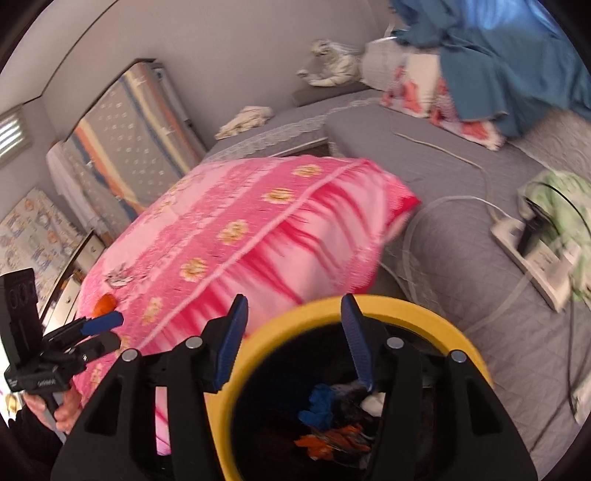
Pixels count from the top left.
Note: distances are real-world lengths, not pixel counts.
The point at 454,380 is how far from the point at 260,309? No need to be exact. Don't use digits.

Two hundred twenty-six millimetres.

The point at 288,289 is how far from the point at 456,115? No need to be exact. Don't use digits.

Eight hundred fifty-three millimetres.

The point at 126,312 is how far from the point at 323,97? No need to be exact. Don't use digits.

Two thousand sixty-six millimetres.

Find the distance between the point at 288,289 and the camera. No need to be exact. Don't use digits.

Two hundred seventy-two millimetres.

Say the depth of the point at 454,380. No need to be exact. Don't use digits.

Fifty-one millimetres.

